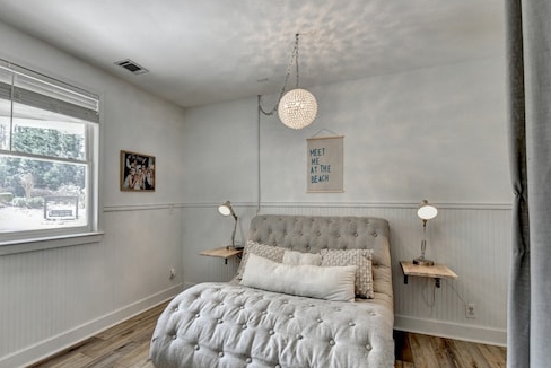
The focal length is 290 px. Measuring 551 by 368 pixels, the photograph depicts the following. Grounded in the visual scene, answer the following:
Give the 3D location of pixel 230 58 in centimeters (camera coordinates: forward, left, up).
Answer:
(270, 43, 115)

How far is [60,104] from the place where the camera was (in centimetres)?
234

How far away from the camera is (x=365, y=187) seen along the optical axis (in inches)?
126

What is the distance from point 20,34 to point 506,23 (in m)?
2.94

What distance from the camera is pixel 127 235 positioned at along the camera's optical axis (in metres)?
2.98

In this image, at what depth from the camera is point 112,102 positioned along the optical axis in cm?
289

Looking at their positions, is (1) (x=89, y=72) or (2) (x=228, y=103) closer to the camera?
(1) (x=89, y=72)

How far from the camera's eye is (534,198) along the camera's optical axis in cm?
51

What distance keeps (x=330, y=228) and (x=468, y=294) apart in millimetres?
1358

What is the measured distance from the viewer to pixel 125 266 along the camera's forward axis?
294cm

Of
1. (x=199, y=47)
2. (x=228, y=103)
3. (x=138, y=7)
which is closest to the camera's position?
(x=138, y=7)

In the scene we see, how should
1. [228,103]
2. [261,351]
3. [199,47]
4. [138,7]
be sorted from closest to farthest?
[261,351] → [138,7] → [199,47] → [228,103]

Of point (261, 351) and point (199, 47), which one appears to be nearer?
point (261, 351)

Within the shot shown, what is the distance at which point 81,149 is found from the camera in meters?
2.61

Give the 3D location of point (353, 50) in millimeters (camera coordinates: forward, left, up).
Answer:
(2667, -660, 1152)

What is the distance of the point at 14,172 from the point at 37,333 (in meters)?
1.28

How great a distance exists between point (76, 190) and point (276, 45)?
222 centimetres

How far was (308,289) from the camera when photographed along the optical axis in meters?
2.14

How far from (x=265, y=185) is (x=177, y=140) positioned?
140cm

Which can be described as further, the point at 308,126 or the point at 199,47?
the point at 308,126

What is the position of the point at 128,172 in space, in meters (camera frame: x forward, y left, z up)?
(3.02, 1.61, 0.12)

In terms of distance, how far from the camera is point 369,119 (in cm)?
323

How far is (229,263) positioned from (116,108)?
2.23 meters
